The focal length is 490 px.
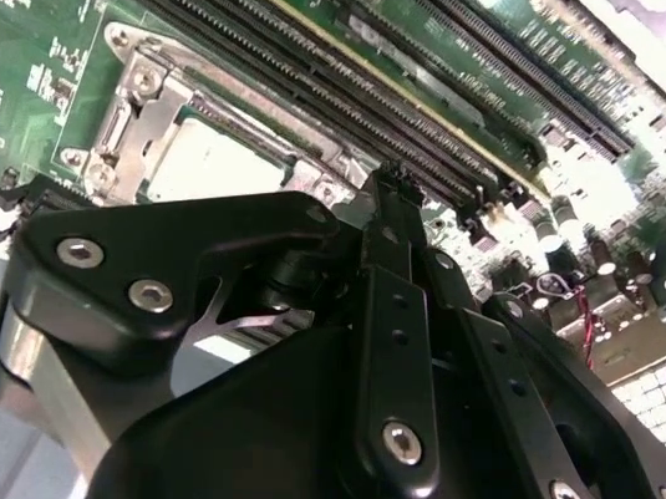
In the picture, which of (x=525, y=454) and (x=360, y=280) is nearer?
(x=525, y=454)

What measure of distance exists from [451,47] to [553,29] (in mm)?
29

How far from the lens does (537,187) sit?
0.449 feet

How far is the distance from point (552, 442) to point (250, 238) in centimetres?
6.2

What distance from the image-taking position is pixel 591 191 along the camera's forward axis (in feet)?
0.560

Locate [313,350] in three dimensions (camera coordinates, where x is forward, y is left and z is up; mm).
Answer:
(82, 3, -17)

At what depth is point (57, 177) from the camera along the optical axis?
19.3cm

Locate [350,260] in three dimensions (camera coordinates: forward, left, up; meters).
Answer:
(0.113, -0.004, -0.002)

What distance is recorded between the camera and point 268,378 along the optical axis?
2.89 inches

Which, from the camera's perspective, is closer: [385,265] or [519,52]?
[385,265]

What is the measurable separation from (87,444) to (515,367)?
68 mm

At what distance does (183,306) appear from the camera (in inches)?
2.90

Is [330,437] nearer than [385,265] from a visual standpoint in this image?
Yes

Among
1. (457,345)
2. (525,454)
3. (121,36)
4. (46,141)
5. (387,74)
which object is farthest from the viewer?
(46,141)

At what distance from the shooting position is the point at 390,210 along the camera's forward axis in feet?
0.442

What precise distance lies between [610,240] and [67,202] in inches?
8.36

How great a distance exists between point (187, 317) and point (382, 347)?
0.030 metres

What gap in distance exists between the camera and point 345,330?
89 mm

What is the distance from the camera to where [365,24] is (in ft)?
0.424

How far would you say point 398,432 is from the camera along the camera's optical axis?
0.066m

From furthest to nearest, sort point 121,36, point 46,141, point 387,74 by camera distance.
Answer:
point 46,141 → point 121,36 → point 387,74

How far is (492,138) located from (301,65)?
2.39 inches

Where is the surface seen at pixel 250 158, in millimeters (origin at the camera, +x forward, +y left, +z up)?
(169, 28, 31)
